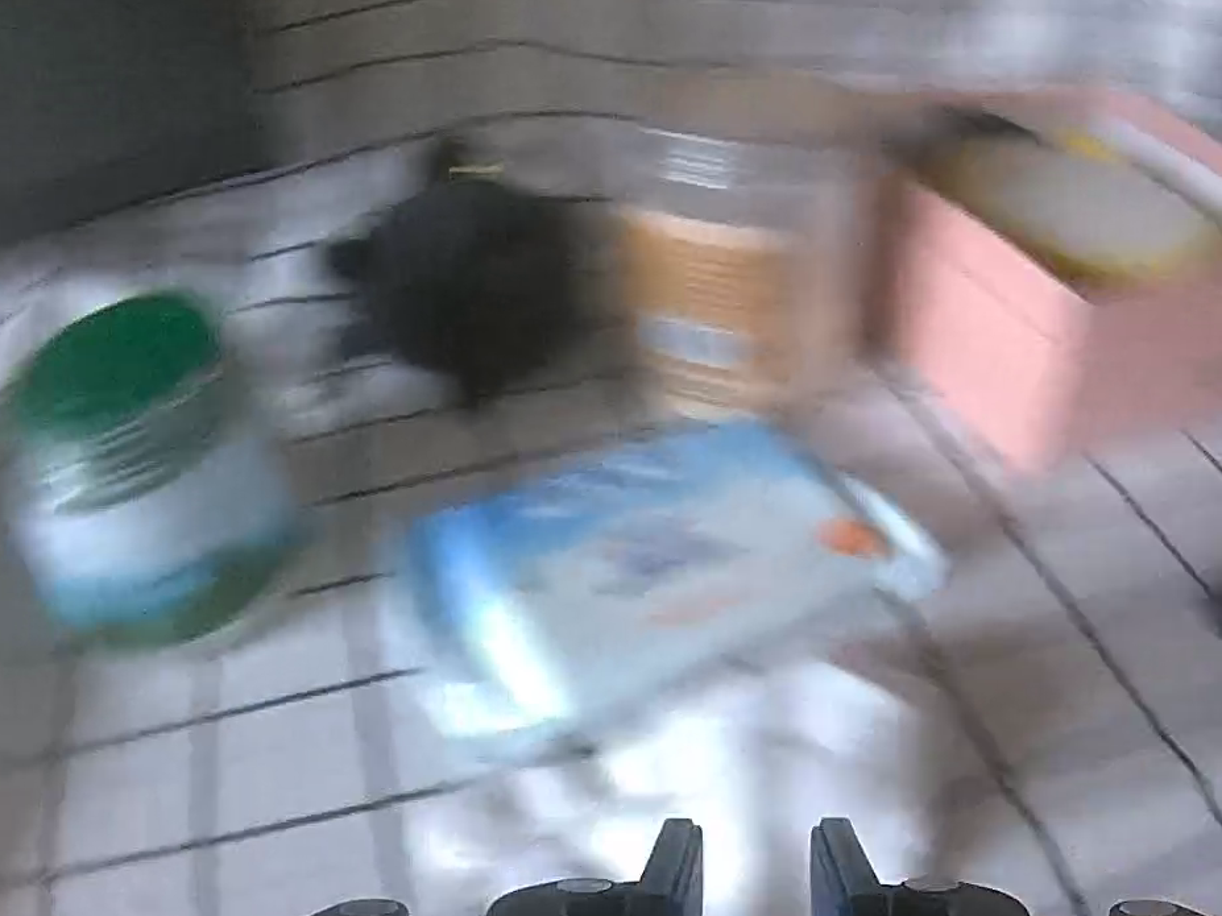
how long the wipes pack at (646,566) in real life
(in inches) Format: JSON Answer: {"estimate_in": 5.4}
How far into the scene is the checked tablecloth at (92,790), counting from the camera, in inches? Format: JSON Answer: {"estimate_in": 8.3}
